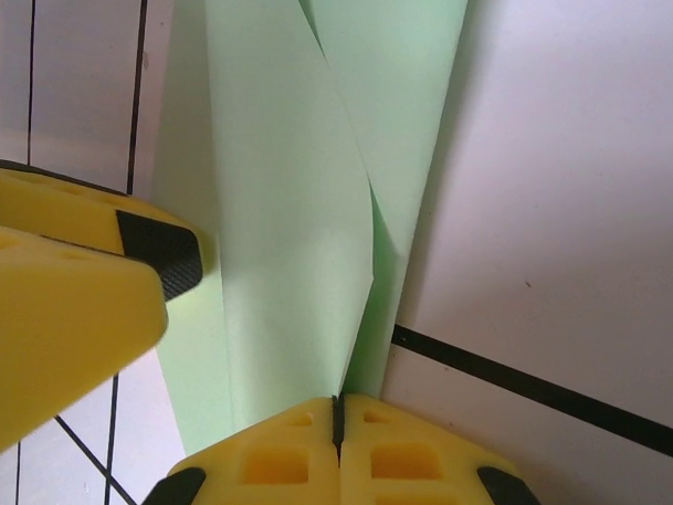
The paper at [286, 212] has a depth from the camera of 4.0 inches.
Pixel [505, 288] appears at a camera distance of 2.9 inches.
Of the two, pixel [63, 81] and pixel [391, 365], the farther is pixel [63, 81].
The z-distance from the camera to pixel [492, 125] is 3.0 inches.
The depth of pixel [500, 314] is 3.0 inches.
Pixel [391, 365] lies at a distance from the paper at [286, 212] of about 1.6 inches.
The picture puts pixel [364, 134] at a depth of 3.5 inches.
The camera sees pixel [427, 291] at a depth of 3.3 inches.
